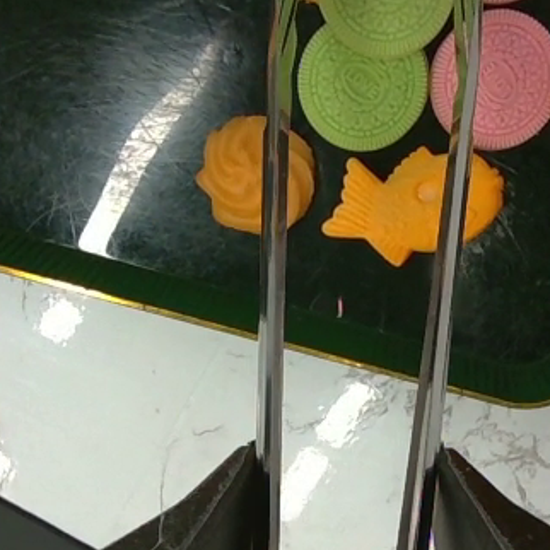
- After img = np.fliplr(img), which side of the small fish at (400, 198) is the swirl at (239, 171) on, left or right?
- right
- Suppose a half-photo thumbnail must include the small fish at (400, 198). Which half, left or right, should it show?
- right
